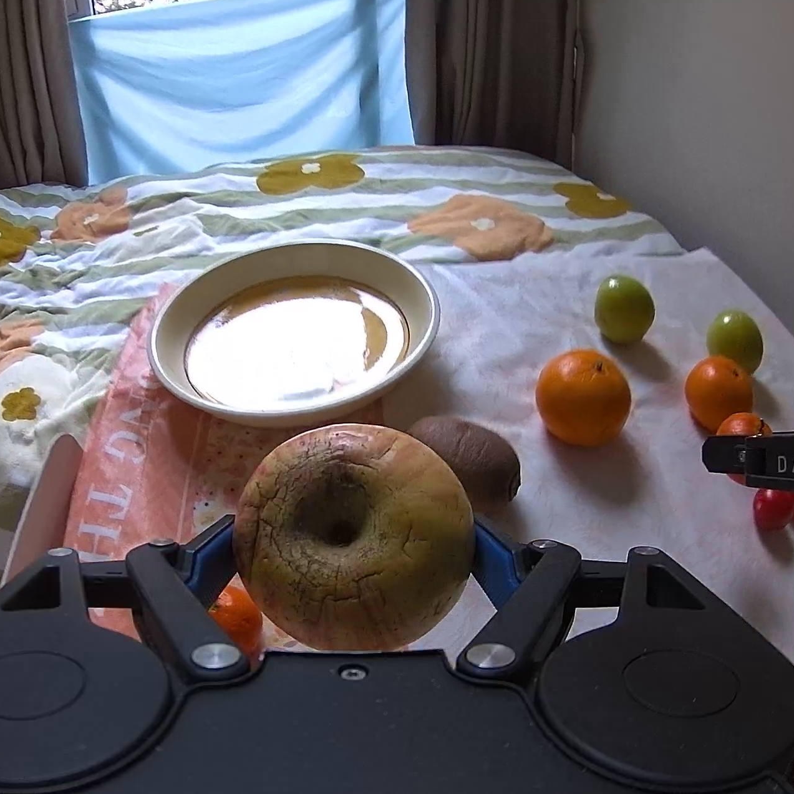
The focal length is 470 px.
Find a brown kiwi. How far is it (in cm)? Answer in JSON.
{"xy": [469, 458], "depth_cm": 22.2}
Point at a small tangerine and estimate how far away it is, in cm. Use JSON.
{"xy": [237, 617], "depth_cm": 18.0}
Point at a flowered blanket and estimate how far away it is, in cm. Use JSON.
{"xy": [52, 246], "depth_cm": 92.1}
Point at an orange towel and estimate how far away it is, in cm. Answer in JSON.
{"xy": [139, 470], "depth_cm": 26.3}
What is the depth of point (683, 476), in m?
0.242
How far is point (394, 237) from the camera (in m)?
0.833
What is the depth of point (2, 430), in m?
0.523
